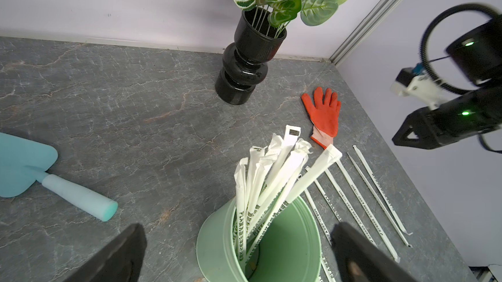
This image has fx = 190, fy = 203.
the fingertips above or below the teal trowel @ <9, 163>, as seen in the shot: Below.
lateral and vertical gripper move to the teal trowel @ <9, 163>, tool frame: 308 mm to the left, 77 mm down.
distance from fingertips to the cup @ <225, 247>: 113 mm.
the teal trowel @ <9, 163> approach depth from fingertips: 153 mm.
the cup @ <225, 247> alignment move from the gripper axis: 9 mm to the left, 97 mm down.
